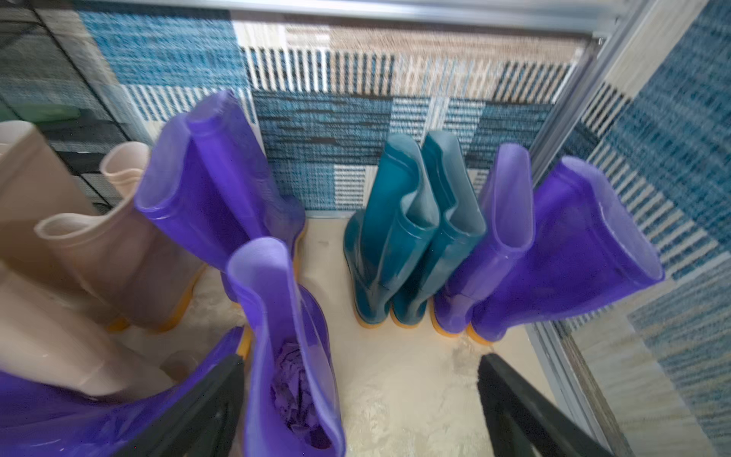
The beige boot near column 123, row 259, relative to the gripper: left side or right side? Answer: left
How far forward, along the gripper's axis, is the beige boot near column 123, row 259 from the tips of the jaws? Answer: 187 millimetres
Lateral offset direction of the teal boot near column 407, row 200 relative to the TCP: left or right? Answer: right
